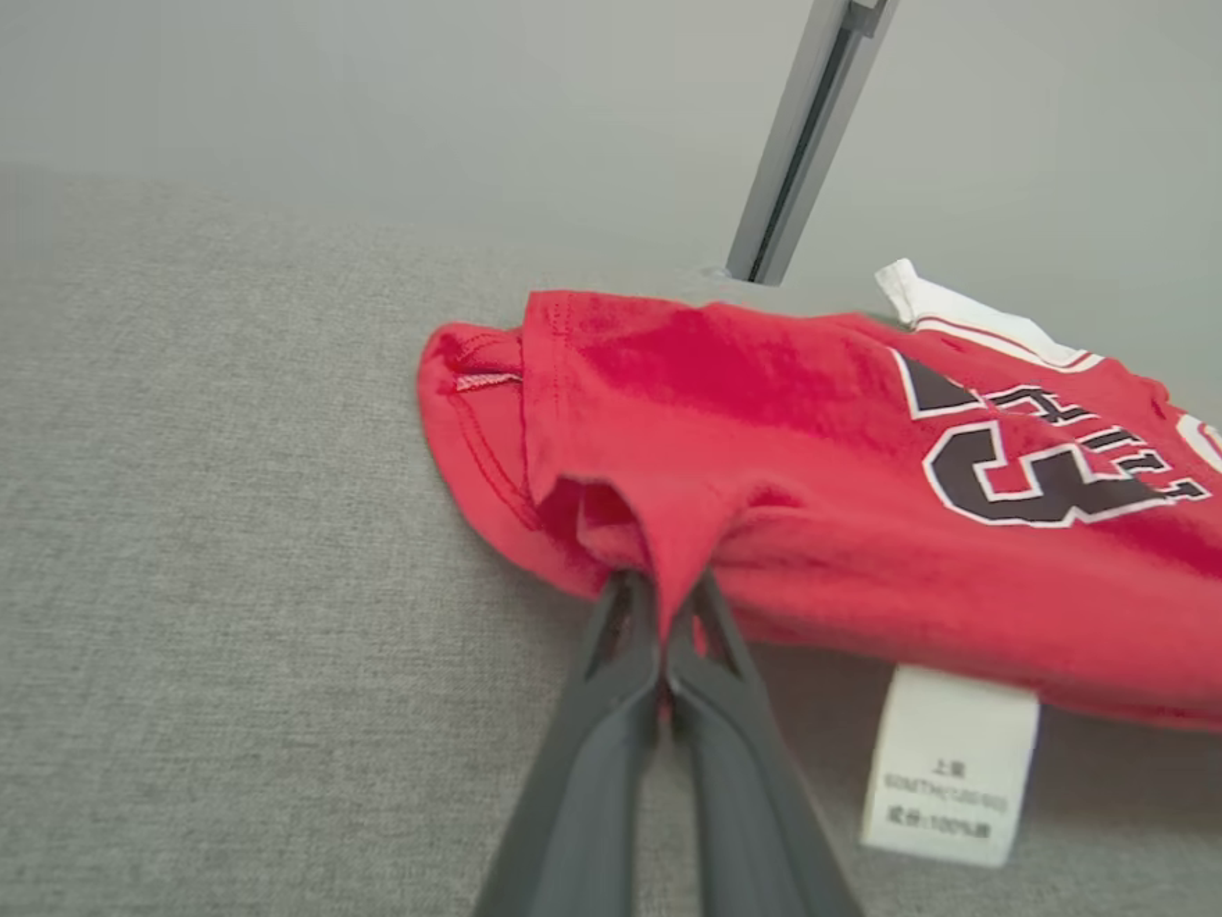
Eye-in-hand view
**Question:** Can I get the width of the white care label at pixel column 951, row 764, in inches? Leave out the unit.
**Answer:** 1.1

